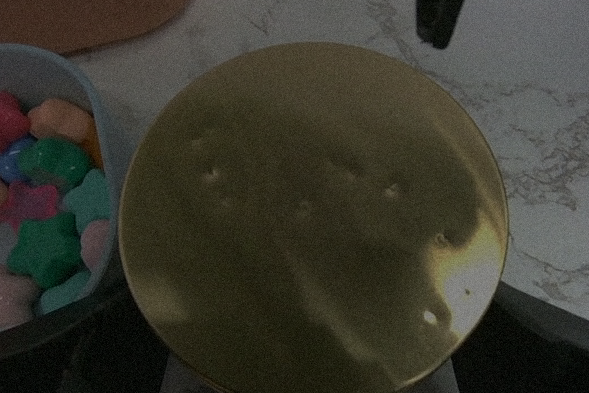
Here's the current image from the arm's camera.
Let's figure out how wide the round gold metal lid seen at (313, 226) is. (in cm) 7.9
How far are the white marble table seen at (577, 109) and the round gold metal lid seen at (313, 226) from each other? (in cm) 14.8
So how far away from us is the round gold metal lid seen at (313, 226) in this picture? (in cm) 8.8
